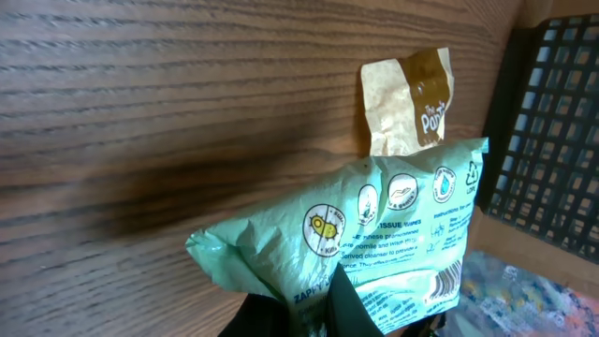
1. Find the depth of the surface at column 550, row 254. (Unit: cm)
84.5
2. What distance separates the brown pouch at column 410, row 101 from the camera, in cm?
21.4
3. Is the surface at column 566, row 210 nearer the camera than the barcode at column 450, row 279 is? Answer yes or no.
no
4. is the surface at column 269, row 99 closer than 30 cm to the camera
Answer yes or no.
yes
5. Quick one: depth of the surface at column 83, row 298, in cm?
10.1
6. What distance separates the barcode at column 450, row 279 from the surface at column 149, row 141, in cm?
12.5
